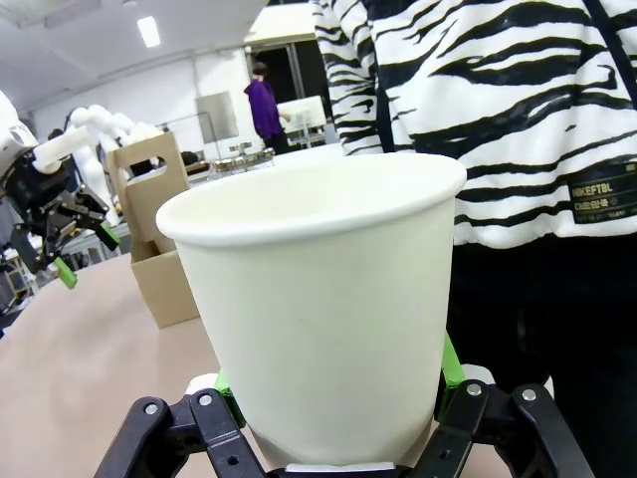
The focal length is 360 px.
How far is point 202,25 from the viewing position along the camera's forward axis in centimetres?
398.2

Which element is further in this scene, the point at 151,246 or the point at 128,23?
the point at 128,23

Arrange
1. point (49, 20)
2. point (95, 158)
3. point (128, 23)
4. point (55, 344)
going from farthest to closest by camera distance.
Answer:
point (128, 23)
point (49, 20)
point (95, 158)
point (55, 344)

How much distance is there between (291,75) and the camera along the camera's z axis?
585.7 centimetres

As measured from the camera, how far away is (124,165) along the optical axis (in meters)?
0.416

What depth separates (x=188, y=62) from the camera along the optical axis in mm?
5335

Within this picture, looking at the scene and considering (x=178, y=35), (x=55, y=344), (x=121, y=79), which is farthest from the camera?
(x=121, y=79)

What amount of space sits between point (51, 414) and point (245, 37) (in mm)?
6180

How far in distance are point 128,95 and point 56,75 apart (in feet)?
5.374

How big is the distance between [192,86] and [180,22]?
6.268ft

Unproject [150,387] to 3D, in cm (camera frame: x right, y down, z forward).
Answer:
(-16.4, 13.7, 31.1)

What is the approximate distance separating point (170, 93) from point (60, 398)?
6.205 metres

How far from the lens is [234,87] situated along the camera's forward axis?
5664mm

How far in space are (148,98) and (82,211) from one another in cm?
605.6

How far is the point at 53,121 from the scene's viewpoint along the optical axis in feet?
15.908

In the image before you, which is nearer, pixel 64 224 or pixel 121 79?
pixel 64 224

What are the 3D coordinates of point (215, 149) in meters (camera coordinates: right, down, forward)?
(-1.747, -1.650, 5.839)

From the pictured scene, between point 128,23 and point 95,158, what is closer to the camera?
point 95,158

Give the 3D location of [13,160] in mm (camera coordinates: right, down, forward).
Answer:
(-365, -103, 313)

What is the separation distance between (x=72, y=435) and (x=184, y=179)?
346 mm

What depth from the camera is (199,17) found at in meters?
3.663

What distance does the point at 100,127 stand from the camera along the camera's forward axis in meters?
1.865

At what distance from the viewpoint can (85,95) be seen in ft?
16.188
